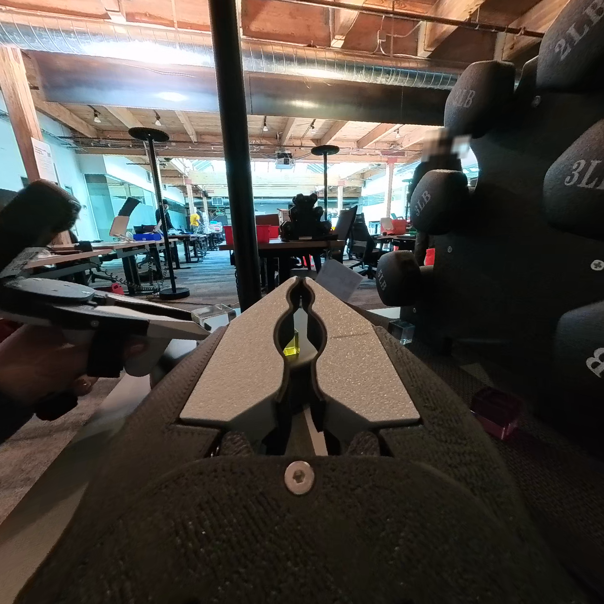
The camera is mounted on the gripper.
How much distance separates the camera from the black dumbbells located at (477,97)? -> 0.7 ft
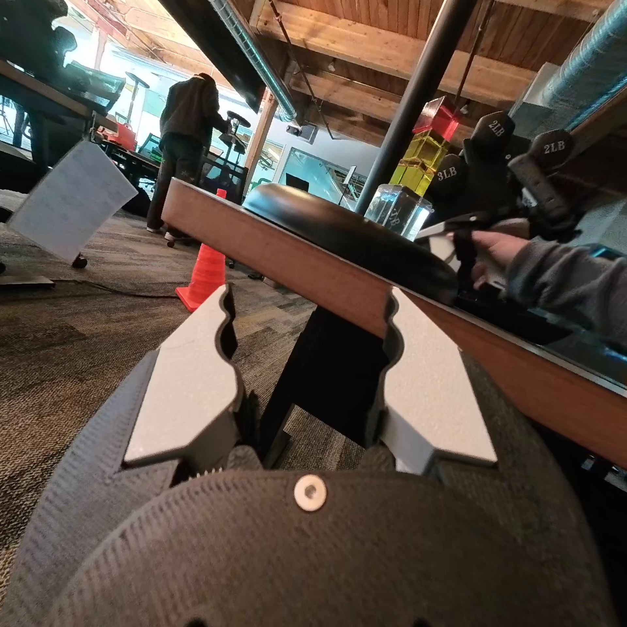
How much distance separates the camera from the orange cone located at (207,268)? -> 5.2 ft
